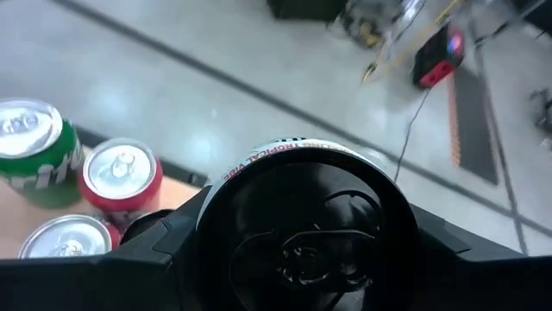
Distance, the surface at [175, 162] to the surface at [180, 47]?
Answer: 32.1 in.
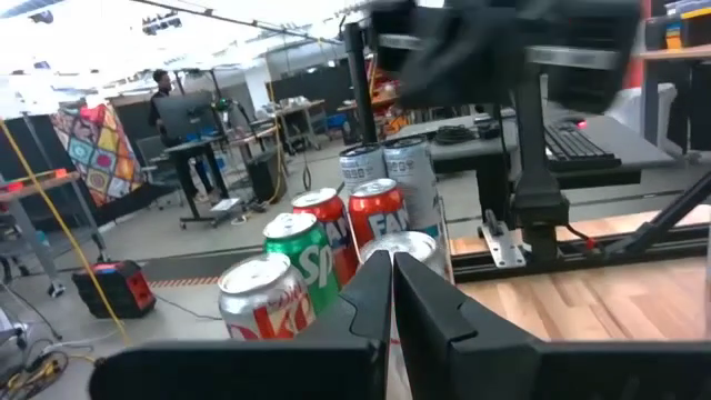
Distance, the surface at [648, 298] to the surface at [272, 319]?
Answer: 21.7 in.
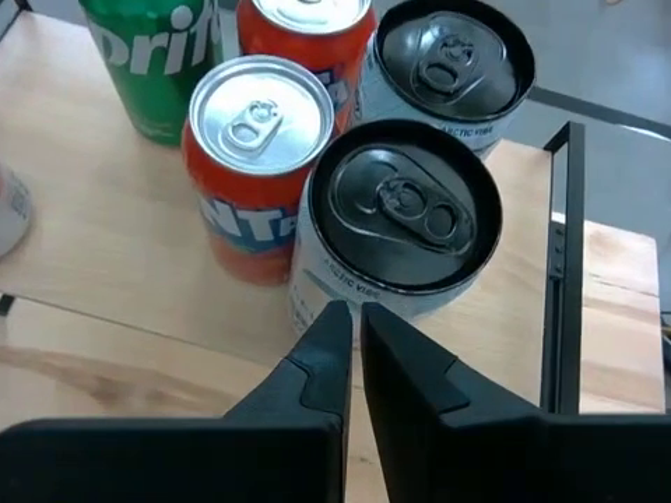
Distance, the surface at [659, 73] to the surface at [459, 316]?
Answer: 81.0 in.
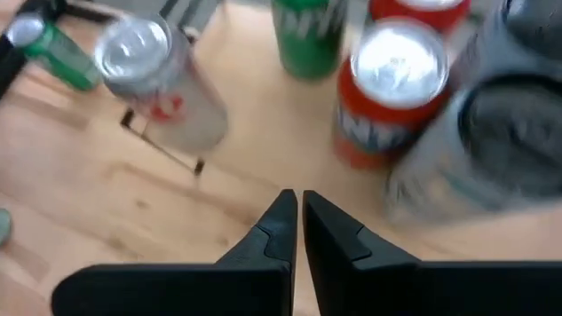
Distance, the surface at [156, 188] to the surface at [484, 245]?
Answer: 16.4 in.
